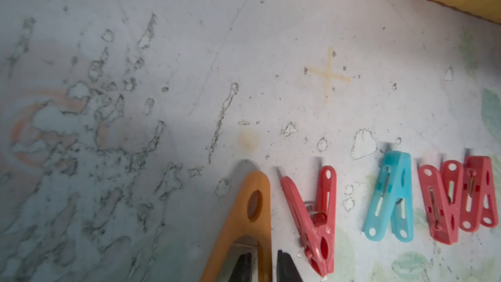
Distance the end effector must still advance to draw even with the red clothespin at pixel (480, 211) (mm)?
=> 48 mm in the pointing direction.
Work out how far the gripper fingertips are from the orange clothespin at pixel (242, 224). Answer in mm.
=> Distance is 18 mm.
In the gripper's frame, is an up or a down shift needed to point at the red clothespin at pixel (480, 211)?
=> Move down.
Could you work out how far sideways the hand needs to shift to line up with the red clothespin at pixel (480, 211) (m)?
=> Roughly 0.166 m to the right.
